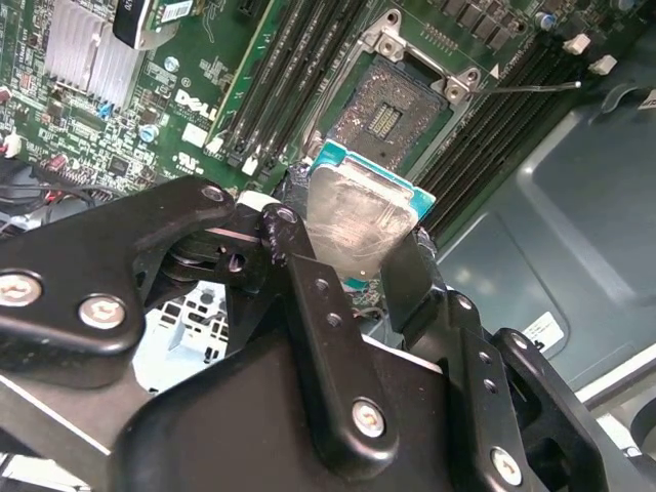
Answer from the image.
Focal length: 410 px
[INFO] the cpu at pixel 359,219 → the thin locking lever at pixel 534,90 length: 15.8 cm
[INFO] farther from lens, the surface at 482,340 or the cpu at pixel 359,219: the cpu at pixel 359,219
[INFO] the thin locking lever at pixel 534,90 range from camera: 23.1 cm
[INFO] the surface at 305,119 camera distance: 24.3 cm
